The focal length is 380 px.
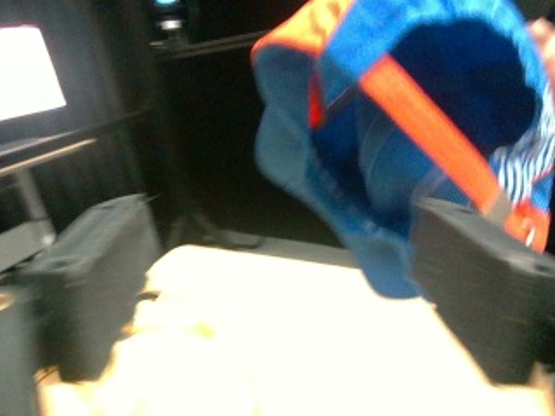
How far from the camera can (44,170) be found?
2041mm

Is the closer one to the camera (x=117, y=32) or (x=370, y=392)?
(x=370, y=392)

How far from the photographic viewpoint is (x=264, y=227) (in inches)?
67.85

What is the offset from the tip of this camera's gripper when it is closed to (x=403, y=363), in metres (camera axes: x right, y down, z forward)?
(0.143, 0.170, 0.330)

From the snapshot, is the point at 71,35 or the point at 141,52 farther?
the point at 71,35

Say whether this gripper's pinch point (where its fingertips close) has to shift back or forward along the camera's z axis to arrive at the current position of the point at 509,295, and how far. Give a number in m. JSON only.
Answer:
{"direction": "back", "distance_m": 0.042}

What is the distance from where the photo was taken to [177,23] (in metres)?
1.395

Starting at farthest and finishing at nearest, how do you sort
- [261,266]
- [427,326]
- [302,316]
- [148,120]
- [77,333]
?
[148,120] → [261,266] → [302,316] → [427,326] → [77,333]

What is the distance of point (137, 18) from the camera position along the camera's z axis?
4.323 feet

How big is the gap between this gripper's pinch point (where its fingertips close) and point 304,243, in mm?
1552

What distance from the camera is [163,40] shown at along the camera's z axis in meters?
1.420

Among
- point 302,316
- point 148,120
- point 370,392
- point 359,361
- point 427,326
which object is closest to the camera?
point 370,392

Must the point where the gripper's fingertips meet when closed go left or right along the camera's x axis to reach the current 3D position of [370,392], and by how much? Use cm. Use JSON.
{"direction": "right", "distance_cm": 9.9}

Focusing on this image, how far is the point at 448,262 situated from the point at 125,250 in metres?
0.074

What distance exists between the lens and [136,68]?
141.2 cm

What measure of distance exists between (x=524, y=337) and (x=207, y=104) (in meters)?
1.575

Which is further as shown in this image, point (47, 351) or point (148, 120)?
point (148, 120)

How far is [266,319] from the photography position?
0.537 metres

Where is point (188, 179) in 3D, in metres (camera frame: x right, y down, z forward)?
(-0.385, -0.123, 1.587)

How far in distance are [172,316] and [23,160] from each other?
93.2 centimetres

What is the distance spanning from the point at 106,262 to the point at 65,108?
2052 mm

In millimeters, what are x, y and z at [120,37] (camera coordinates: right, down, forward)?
(-609, -663, 1406)

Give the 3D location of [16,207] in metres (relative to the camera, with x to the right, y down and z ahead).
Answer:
(-1.337, -0.005, 1.807)

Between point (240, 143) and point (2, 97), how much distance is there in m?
1.053

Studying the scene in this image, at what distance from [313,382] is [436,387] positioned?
0.421 feet

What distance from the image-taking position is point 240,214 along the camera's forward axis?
1730mm

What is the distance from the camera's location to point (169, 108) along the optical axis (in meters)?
1.455
